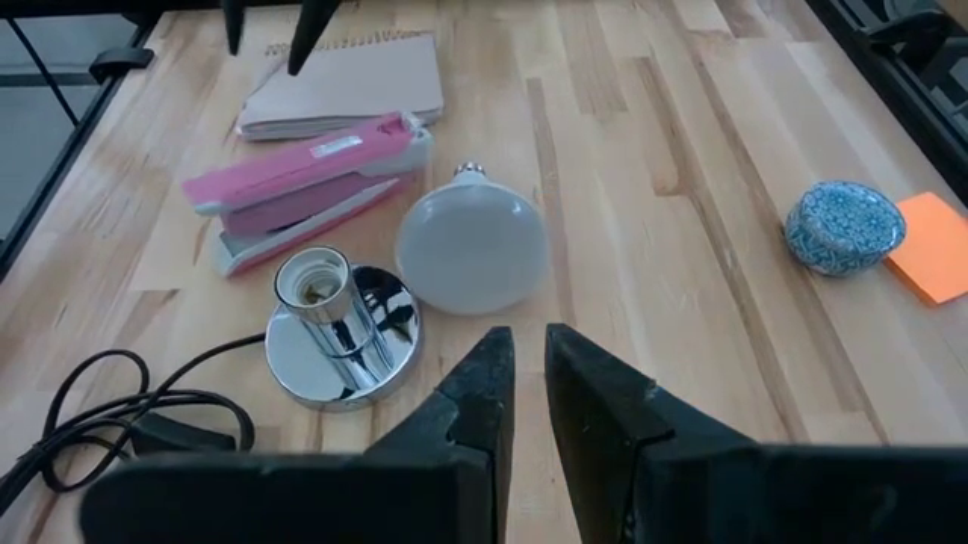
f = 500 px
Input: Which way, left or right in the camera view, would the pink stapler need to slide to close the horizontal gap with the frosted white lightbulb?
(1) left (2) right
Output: 2
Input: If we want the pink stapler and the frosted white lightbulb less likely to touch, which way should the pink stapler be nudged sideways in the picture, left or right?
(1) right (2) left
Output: 2
